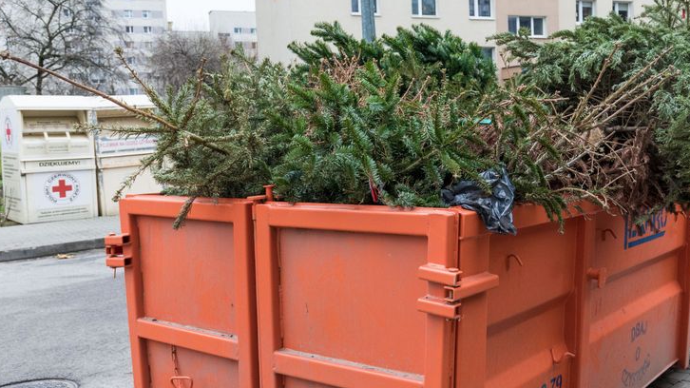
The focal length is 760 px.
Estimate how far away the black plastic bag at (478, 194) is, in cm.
267.8
